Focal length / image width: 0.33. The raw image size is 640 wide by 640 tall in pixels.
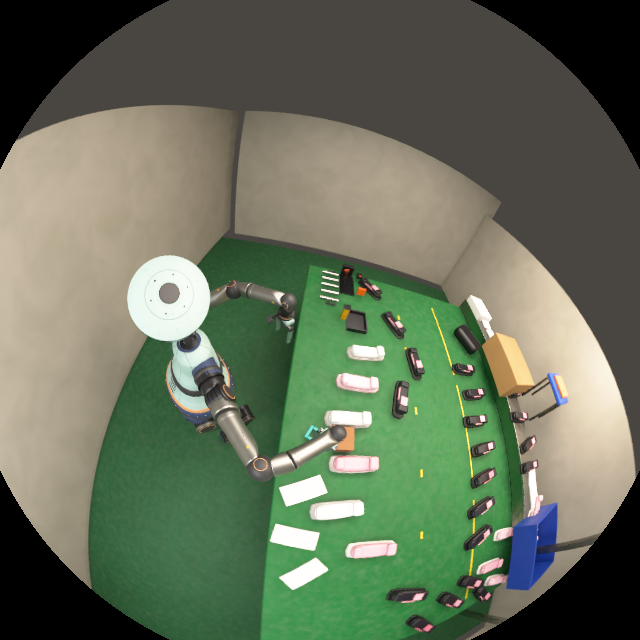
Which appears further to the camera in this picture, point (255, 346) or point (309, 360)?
point (255, 346)

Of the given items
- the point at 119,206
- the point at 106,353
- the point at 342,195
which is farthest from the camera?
the point at 342,195

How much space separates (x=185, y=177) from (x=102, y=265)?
54.66 inches

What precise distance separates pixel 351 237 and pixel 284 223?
1171 millimetres

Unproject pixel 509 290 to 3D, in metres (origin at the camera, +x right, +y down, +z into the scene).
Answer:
(2.732, -0.425, 2.193)

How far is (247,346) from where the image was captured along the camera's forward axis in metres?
2.091

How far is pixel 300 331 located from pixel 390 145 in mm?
2917

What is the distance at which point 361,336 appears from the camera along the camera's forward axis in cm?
156.3

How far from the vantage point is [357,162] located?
97.74 inches

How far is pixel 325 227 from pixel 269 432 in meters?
3.100

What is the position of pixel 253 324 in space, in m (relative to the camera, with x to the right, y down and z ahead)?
(-0.739, 0.050, 2.288)

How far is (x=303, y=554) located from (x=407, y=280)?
4034 mm

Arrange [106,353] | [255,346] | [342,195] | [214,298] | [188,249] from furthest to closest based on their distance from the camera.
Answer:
[342,195] > [188,249] > [255,346] > [106,353] > [214,298]

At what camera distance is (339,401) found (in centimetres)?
119.0

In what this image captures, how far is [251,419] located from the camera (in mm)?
1266

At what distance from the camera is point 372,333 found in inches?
63.34

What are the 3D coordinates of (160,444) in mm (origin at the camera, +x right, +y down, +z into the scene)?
(-1347, 1051, 1222)

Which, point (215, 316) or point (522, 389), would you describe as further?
point (215, 316)

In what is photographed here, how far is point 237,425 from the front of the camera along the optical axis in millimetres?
581

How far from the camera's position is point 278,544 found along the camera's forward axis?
1.925 ft

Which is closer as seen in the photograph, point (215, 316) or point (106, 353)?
point (106, 353)

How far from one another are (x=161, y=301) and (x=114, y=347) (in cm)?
160.8

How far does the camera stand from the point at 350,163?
2.506m
